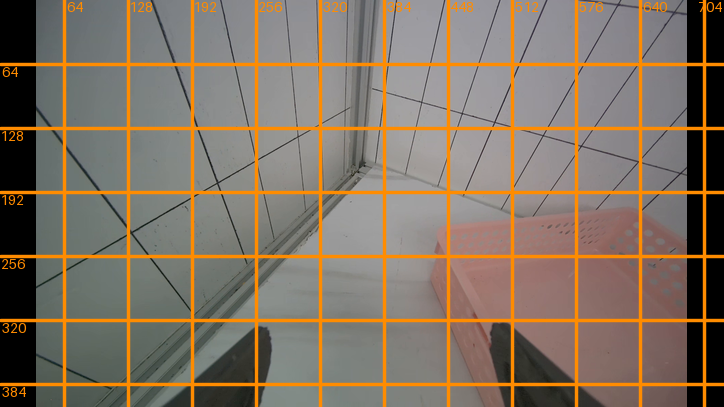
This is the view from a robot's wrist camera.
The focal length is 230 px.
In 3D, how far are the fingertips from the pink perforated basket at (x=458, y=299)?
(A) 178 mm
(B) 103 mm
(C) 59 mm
(A)
